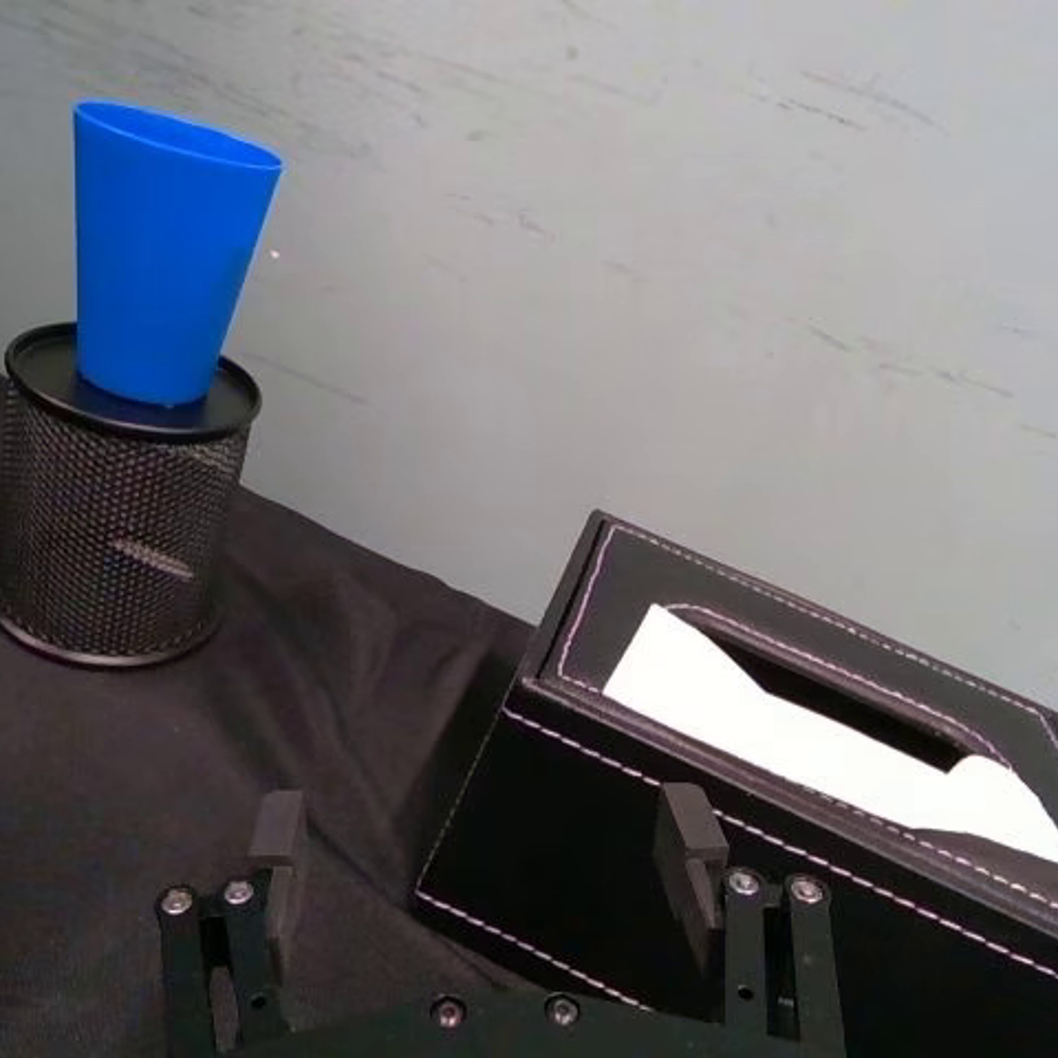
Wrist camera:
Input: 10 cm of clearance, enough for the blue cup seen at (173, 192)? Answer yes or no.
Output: Yes
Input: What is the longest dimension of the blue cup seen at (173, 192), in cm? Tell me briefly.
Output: 9.4 cm end to end.
